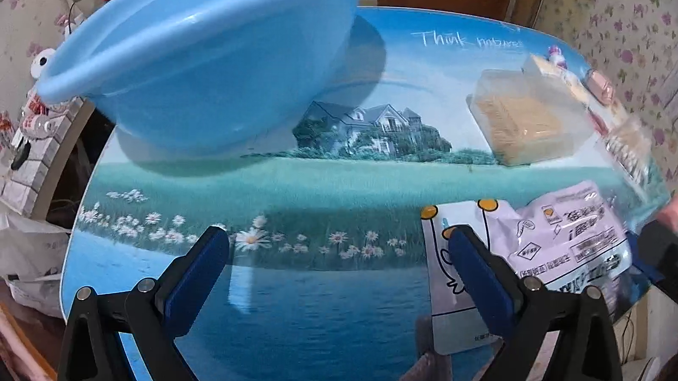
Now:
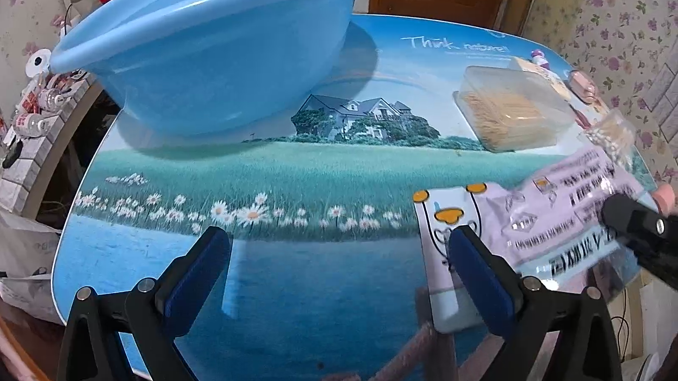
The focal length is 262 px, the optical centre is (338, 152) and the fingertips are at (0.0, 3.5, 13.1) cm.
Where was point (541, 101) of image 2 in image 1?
[558, 107]
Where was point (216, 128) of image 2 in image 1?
[215, 142]
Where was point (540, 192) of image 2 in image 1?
[548, 222]
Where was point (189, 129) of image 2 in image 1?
[188, 144]
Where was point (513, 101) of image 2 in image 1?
[529, 108]
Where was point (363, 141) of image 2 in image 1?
[368, 156]
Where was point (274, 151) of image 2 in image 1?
[274, 168]
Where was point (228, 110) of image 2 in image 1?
[227, 124]
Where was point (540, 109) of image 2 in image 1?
[557, 116]
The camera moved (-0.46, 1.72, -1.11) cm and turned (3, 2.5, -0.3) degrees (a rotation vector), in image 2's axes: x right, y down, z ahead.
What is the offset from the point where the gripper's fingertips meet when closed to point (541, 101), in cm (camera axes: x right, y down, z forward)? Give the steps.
Match in image 1: (558, 107)
Lens distortion: noticeable, but triangulation still works here
With the camera's turn undone = (558, 107) rotated by (-3, -2.5, 0.3) degrees = (538, 123)
Disparity in y = 123 - 101 = 22 px
Pixels from centre = 123 - 152 = -29 px
Depth = (focal length * move down - pixels from centre * move ahead) / disparity = (262 * 1.72 - (-29) * (-1.11)) / 22 = (450.64 - 32.19) / 22 = 418.45 / 22 = 19.0 cm
Right of the camera: about 19.4 cm
Down from the camera: about -4.9 cm
Offset = (right, down, depth) - fingertips = (19.4, -4.9, 19.0) - (0.0, 3.5, 13.1) = (19.4, -8.4, 5.9) cm
Is that point where the fingertips would close? no
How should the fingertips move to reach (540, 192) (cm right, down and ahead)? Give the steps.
Match in image 1: (548, 222)
Lens distortion: too large to triangulate
Depth by eye: about 11.7 cm
Right of the camera: about 11.8 cm
Down from the camera: about 2.4 cm
Offset = (right, down, depth) - fingertips = (11.8, 2.4, 11.7) - (0.0, 3.5, 13.1) = (11.8, -1.1, -1.4) cm
Is that point where the fingertips would close? no
